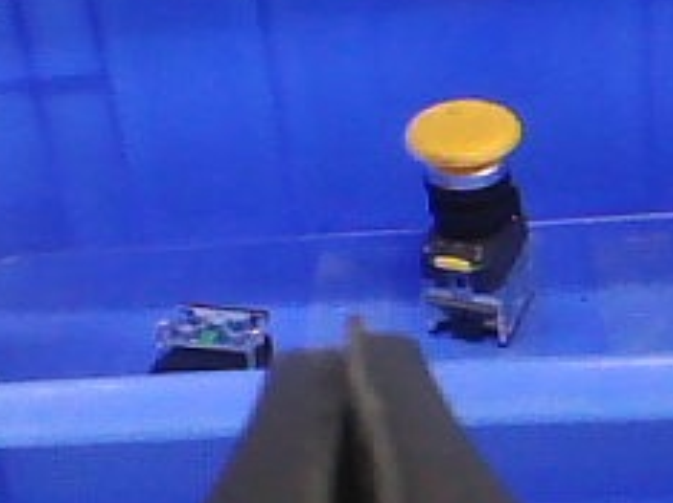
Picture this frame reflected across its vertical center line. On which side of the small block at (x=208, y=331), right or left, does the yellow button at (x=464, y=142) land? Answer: Left
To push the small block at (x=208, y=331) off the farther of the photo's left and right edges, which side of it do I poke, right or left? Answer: Left
